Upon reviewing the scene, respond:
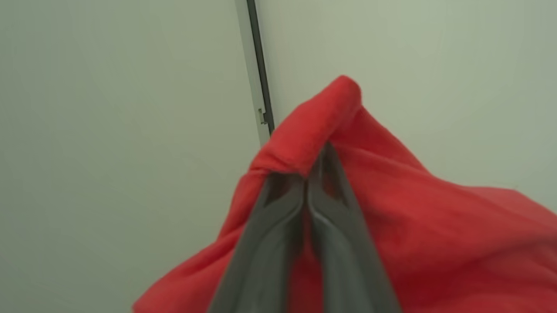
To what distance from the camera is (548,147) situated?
1.456 feet

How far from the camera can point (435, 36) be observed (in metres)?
0.52

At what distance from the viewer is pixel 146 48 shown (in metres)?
0.71

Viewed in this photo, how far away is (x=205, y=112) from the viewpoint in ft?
2.54

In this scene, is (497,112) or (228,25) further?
(228,25)

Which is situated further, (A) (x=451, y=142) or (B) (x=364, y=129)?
(A) (x=451, y=142)

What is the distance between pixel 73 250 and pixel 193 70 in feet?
1.27

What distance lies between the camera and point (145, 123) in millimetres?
737

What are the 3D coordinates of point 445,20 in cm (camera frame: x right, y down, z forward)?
(23.4, -19.1, 50.5)

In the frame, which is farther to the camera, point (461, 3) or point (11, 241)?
point (11, 241)

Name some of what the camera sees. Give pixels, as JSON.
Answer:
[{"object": "red cloth", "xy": [446, 235]}]

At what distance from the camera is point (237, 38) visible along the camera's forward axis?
2.532ft

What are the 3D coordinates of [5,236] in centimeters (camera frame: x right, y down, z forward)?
(-44.8, 13.1, 68.7)

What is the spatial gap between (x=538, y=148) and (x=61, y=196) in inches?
29.62

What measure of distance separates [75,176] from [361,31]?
55.0cm

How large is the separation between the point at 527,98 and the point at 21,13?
0.77 meters

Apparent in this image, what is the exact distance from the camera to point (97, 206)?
0.73 m

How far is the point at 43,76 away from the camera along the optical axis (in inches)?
26.56
